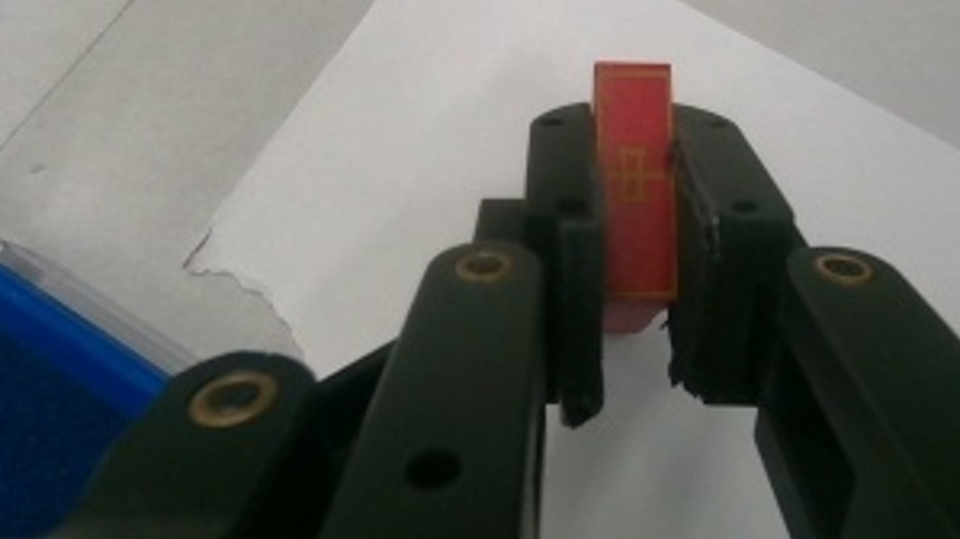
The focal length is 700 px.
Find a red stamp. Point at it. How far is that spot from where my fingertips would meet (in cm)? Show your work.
Where the fingertips would meet: at (608, 201), depth ≈ 10.8 cm
Red stamp: at (634, 190), depth ≈ 10.6 cm
Forward = object depth - fingertip depth = 10.6 - 10.8 = -0.2 cm
Right of the fingertips ≈ 0.4 cm
Down from the fingertips ≈ -0.2 cm
Distance = √(forward² + right² + down²) = √((-0.2)² + 0.4² + (-0.2)²) = 0.5 cm
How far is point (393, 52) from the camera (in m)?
0.141
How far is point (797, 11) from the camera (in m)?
0.149
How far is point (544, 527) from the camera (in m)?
0.119
